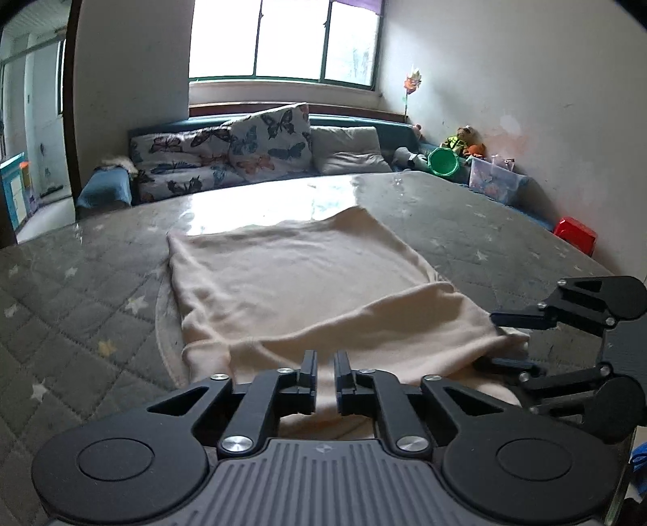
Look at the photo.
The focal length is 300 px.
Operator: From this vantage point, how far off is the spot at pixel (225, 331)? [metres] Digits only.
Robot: 0.233
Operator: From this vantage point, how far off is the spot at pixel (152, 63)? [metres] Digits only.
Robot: 1.239
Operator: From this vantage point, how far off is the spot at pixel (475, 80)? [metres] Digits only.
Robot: 1.802
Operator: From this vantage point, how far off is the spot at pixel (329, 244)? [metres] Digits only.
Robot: 0.369
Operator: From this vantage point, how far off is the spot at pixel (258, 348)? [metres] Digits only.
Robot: 0.192
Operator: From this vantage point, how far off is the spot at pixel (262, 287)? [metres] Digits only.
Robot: 0.287
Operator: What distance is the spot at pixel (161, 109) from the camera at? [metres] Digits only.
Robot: 1.445
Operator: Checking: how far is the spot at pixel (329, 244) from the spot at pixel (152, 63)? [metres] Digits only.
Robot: 1.888
